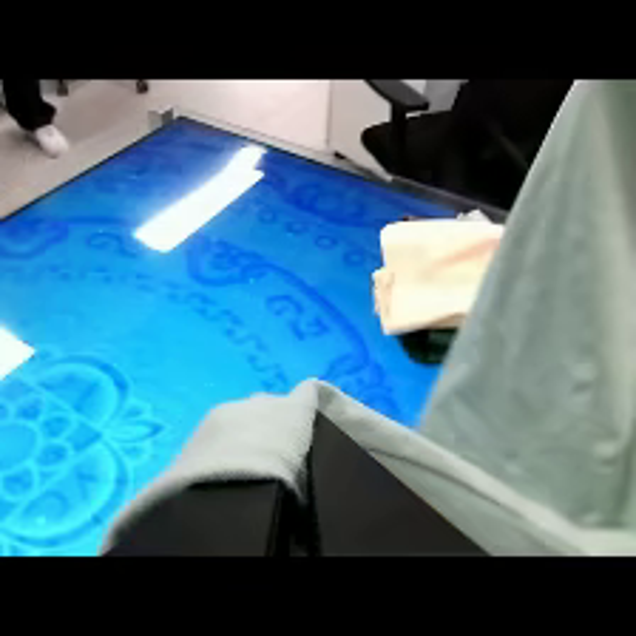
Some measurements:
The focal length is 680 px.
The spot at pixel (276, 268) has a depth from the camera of 1091 mm.
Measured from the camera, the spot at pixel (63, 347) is 948 mm away.
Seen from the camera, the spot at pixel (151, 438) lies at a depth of 840 mm.
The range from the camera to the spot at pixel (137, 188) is 1246 mm.
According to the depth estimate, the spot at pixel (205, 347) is 956 mm from the camera.
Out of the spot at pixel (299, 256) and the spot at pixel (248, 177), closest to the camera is the spot at pixel (299, 256).
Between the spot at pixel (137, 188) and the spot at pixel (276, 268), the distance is 341 mm.
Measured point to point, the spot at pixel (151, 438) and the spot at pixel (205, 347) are 167 mm apart.
